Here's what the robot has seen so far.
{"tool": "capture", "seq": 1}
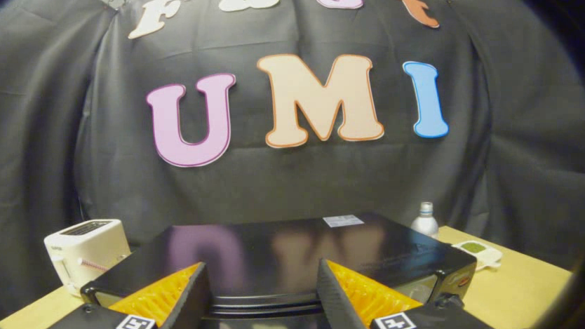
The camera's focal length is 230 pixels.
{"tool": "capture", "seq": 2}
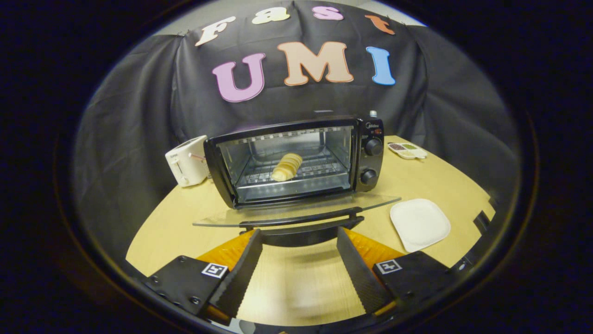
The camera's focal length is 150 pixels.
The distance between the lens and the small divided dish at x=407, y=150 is 54 centimetres.
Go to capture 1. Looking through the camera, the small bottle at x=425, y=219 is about 39 centimetres away.
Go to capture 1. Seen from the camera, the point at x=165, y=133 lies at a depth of 64 centimetres.
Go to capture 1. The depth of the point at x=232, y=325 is 11 centimetres.
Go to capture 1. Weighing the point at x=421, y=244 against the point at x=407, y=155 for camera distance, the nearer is the point at x=421, y=244.
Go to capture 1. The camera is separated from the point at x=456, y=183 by 69 centimetres.
